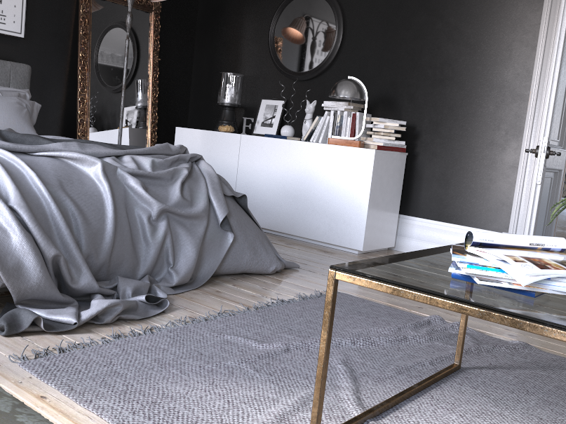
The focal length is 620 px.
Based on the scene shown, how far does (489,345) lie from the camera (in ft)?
9.86

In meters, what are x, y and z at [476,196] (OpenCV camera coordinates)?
(1.61, -0.13, 5.20)

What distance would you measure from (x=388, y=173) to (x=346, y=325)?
239 cm

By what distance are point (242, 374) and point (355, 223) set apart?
2.95 m

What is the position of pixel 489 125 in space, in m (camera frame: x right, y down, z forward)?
(1.69, -0.71, 5.11)

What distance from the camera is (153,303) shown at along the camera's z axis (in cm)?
302

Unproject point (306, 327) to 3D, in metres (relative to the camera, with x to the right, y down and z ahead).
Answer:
(0.11, 0.56, 3.02)

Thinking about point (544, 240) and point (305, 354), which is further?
point (305, 354)

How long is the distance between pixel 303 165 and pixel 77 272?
290cm

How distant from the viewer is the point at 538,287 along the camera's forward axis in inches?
63.1

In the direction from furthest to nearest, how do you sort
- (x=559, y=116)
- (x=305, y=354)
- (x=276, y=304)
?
(x=559, y=116), (x=276, y=304), (x=305, y=354)

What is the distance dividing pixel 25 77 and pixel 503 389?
477 cm

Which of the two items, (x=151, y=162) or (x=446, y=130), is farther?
(x=446, y=130)

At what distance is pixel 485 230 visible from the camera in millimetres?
5151

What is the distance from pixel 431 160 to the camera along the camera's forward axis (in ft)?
17.8

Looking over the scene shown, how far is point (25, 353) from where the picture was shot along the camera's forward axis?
2.34 m

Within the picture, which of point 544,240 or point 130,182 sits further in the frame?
point 130,182

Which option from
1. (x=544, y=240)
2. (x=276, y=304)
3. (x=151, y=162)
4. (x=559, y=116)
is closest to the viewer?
(x=544, y=240)

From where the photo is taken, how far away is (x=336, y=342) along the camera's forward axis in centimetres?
280

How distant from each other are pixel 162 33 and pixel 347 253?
337 cm

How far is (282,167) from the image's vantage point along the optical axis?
18.5ft

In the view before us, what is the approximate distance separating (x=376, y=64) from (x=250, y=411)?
4.32 meters

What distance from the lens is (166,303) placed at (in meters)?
3.08
